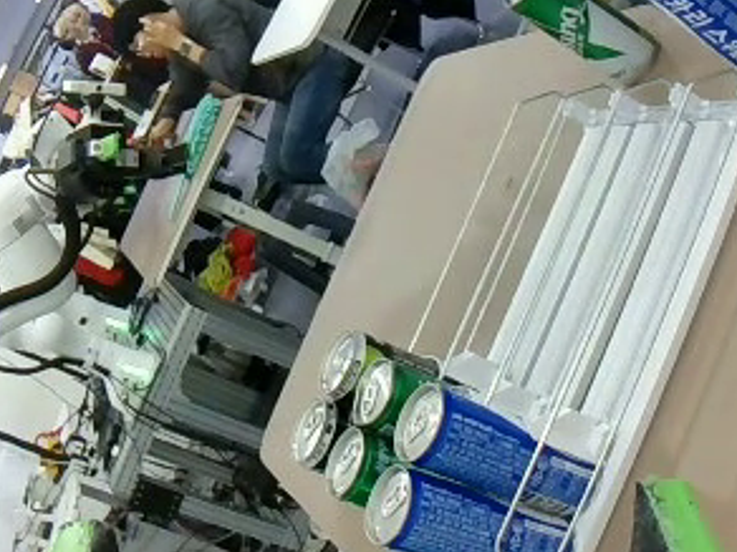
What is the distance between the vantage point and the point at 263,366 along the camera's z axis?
2976 mm

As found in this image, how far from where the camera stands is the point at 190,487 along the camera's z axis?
2.793 m

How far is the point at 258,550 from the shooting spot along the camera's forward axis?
3188 mm

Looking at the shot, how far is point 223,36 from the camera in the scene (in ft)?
9.204

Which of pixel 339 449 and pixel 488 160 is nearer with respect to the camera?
pixel 339 449

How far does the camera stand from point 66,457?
282.7 centimetres

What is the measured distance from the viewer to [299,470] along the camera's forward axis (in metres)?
1.051

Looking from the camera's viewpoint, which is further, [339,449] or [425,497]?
[339,449]

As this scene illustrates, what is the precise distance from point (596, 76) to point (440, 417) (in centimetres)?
42.1

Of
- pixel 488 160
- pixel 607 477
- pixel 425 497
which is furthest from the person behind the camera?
pixel 488 160

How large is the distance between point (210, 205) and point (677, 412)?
2.084 meters

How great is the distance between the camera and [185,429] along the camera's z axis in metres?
2.593

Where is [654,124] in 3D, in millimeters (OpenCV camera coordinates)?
(226, -120, 699)

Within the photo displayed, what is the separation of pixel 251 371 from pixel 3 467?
0.937 m

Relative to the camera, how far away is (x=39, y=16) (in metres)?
4.688

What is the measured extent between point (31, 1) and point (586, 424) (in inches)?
185.71

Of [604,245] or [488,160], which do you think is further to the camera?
[488,160]

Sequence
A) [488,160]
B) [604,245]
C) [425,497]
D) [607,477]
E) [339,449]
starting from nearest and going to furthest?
[425,497], [607,477], [339,449], [604,245], [488,160]

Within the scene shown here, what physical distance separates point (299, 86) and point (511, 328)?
2.557 metres

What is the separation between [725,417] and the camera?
0.520 metres

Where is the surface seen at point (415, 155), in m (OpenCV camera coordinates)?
(0.058, -0.151, 1.142)

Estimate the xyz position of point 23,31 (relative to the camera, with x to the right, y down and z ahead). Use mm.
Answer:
(-1894, -1333, 4694)

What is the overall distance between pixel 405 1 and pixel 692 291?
296.8 centimetres
